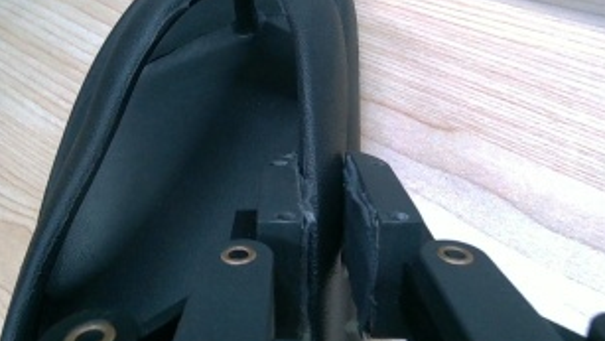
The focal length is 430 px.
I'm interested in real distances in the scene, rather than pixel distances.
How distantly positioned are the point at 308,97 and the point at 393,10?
4.20 inches

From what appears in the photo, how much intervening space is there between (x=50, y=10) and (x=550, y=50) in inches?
9.84

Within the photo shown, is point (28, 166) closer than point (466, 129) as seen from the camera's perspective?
No

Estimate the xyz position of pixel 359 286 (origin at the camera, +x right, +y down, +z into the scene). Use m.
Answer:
(0.011, 0.022, 0.080)

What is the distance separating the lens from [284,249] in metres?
0.075

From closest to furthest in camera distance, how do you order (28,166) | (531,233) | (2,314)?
(531,233) < (2,314) < (28,166)

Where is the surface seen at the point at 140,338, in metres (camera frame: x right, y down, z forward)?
(-0.022, 0.022, 0.056)

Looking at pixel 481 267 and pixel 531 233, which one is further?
pixel 531 233

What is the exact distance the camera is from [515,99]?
0.512 feet

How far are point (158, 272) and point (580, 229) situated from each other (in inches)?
5.31

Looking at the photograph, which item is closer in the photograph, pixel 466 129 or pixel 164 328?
pixel 164 328

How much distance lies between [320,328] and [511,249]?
81mm

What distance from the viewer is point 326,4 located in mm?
132

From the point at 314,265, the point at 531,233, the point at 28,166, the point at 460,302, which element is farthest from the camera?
the point at 28,166

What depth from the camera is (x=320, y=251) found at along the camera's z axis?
8.5cm

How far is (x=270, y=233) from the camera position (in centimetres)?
7.5

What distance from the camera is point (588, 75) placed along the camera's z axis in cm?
15.5

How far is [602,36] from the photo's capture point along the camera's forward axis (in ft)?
0.528

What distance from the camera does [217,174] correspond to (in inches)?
6.32

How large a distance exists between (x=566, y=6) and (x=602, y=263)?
10.2cm

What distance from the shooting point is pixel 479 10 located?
0.177 metres

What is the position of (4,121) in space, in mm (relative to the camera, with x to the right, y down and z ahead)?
(-145, -24, 202)
